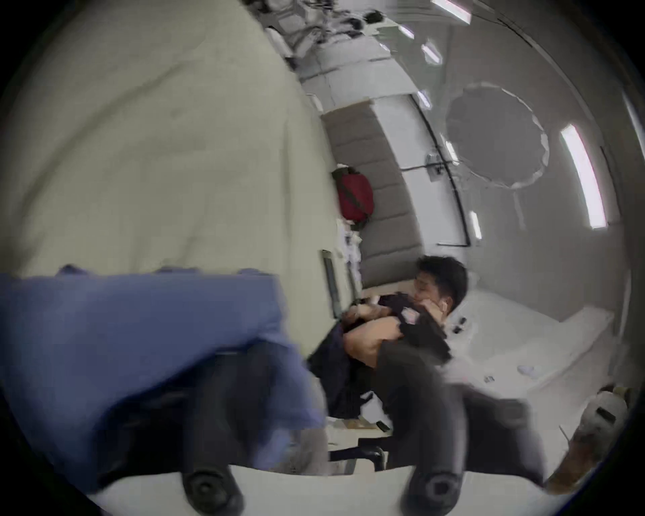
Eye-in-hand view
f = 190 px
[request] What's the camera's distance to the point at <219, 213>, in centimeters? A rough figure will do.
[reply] About 17 centimeters.
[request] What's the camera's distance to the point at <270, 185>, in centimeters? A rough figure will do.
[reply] About 28 centimeters.
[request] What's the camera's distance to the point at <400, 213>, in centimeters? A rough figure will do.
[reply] About 90 centimeters.
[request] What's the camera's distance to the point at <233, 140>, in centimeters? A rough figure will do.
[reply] About 20 centimeters.
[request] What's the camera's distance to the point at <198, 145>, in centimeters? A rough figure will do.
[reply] About 14 centimeters.
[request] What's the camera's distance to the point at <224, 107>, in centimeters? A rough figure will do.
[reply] About 18 centimeters.
